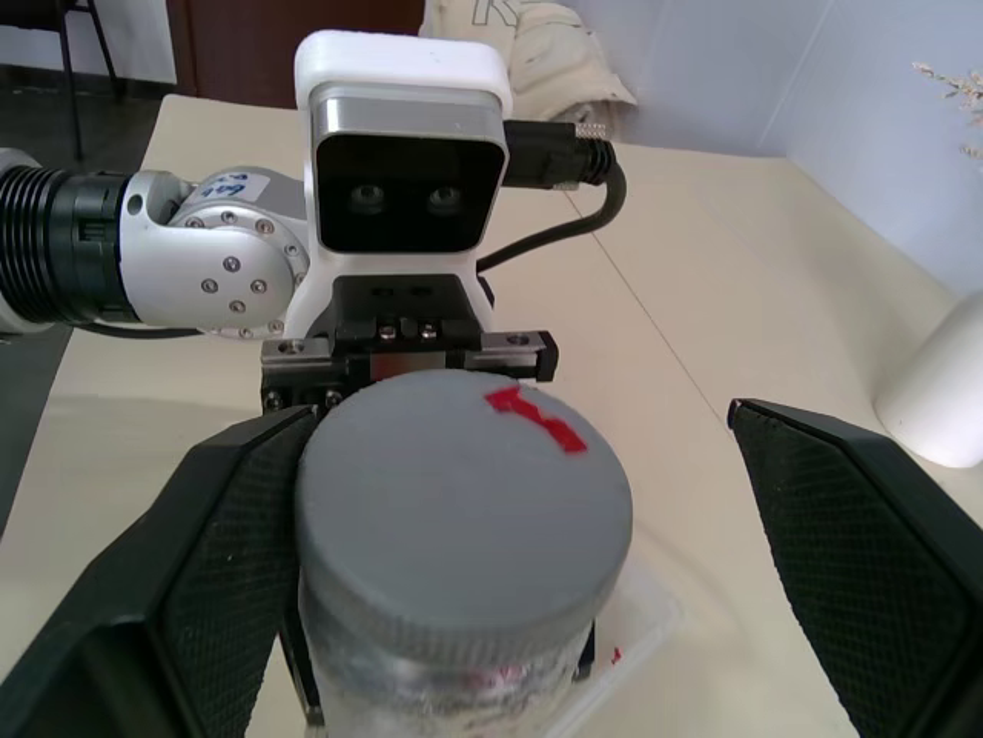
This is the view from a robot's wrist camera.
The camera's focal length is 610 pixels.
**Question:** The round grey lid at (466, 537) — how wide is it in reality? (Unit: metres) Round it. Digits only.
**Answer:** 0.04

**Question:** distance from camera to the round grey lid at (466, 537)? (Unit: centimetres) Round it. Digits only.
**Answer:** 8

